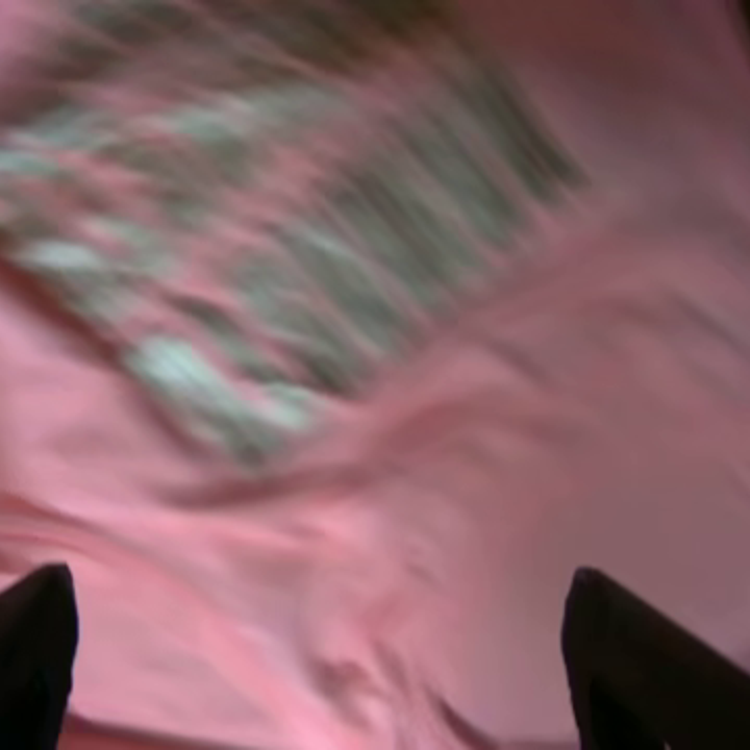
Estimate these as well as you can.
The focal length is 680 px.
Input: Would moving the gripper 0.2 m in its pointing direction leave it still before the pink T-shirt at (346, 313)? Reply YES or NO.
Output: NO.
